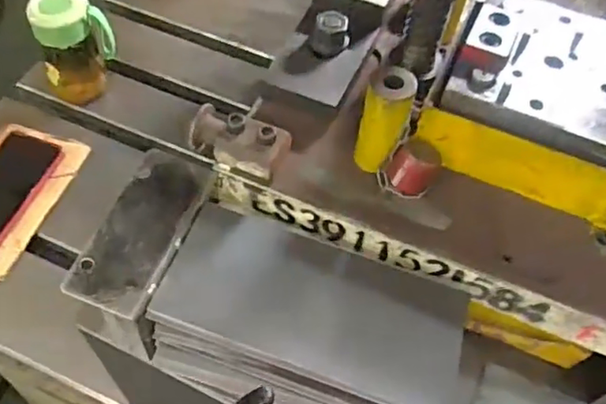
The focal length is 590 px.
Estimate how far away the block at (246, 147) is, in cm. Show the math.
Endpoints: (192, 119), (285, 155)
True size ~ 9.3 cm
Size in the image = sqrt((285 - 192)**2 + (155 - 119)**2) = 100 px
Depth = focal length * true size / size in the image = 590 * 9.3 / 100 = 54.9 cm
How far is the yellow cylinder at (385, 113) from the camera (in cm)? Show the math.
Endpoints: (397, 65), (370, 173)
True size ~ 10.0 cm
Size in the image = sqrt((397 - 370)**2 + (173 - 65)**2) = 111 px
Depth = focal length * true size / size in the image = 590 * 10.0 / 111 = 53.2 cm
